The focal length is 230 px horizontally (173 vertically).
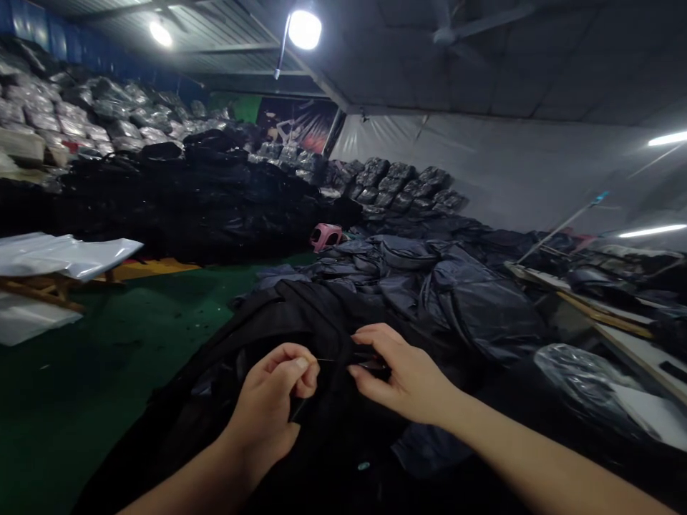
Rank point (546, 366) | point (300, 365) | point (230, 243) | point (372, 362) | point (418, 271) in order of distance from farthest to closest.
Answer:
1. point (230, 243)
2. point (418, 271)
3. point (546, 366)
4. point (372, 362)
5. point (300, 365)

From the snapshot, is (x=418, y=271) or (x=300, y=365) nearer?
(x=300, y=365)

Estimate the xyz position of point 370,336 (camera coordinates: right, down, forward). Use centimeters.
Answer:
(2.8, 11.6, 25.5)

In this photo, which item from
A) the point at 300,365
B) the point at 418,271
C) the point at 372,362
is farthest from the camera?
the point at 418,271

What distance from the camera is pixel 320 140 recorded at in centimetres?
537.5

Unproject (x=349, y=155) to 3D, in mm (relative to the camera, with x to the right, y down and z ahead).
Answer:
(103, -3109, 5331)

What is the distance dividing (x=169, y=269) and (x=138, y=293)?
0.455m

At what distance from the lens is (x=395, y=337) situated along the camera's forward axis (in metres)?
0.256

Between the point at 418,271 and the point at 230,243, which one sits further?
the point at 230,243

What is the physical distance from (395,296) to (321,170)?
452.7 cm

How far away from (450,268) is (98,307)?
5.844 ft

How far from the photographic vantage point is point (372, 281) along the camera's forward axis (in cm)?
154.2

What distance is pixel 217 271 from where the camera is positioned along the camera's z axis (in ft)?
5.295

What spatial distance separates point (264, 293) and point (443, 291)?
3.291ft

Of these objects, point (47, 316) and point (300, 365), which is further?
point (47, 316)

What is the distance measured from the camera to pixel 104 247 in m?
0.982

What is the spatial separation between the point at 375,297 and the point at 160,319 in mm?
1228

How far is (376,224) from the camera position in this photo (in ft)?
13.251

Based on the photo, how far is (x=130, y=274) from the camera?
1.247m

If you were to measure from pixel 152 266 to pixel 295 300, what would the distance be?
66.64 inches

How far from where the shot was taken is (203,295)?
129.8 cm

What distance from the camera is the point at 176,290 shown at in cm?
124.8

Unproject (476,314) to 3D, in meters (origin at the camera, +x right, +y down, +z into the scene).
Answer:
(0.567, 0.329, 1.068)
